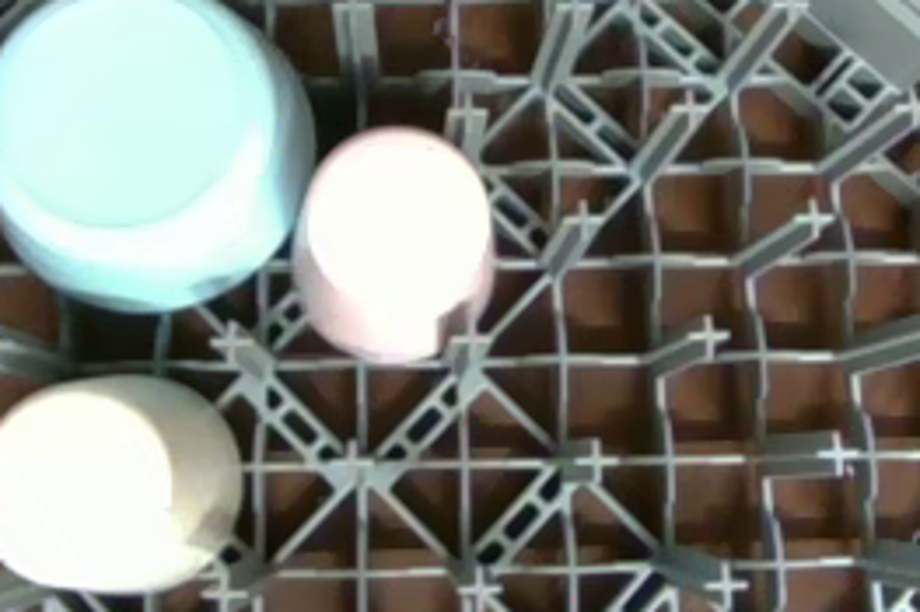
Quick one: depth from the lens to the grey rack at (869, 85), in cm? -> About 46.0 cm.
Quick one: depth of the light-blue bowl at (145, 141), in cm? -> About 36.7 cm.
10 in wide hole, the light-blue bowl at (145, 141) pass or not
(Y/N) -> Y
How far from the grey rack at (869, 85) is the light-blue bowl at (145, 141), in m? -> Looks like 0.286 m.
